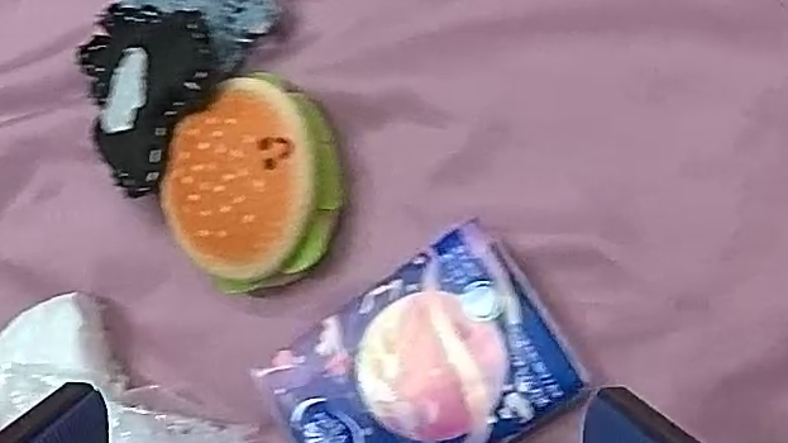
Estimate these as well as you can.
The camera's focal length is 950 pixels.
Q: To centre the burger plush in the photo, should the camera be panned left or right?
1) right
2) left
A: 2
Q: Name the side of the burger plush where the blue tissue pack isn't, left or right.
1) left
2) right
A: 1
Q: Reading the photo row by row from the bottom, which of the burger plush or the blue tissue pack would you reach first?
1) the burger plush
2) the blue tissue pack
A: 2
